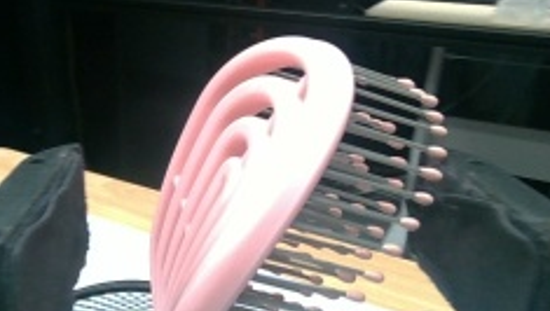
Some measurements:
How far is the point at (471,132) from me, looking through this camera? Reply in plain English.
Relative to the camera, the point at (471,132) sits at a depth of 159.4 centimeters.
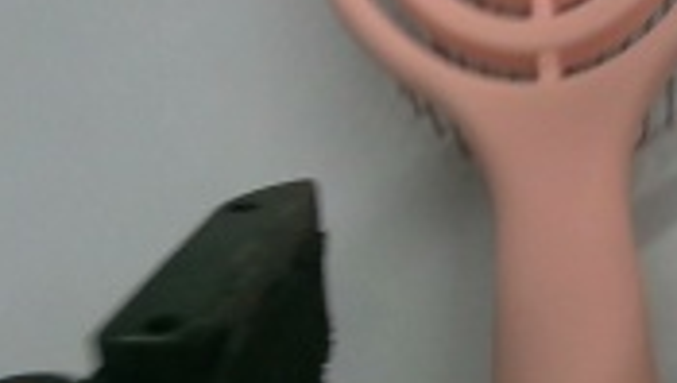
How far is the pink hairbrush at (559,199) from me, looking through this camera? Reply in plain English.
Relative to the camera, the pink hairbrush at (559,199) sits at a depth of 11.9 centimeters.
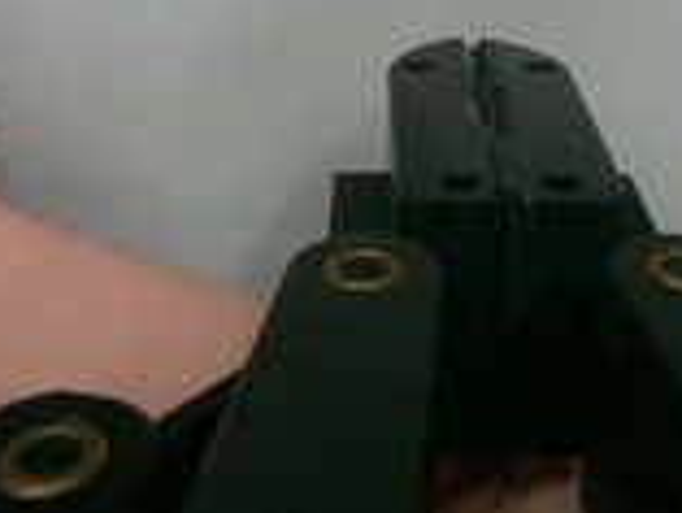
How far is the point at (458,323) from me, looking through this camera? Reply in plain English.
Relative to the camera, the point at (458,323) sits at a depth of 8.4 centimeters.
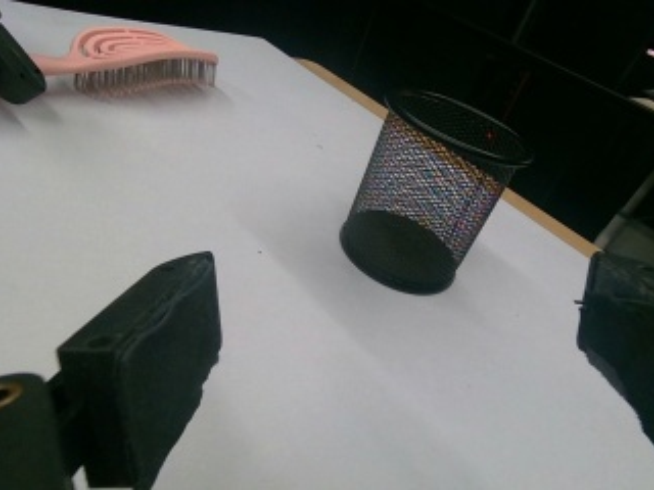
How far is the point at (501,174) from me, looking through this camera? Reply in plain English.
Relative to the camera, the point at (501,174) sits at a depth of 22.5 centimeters.
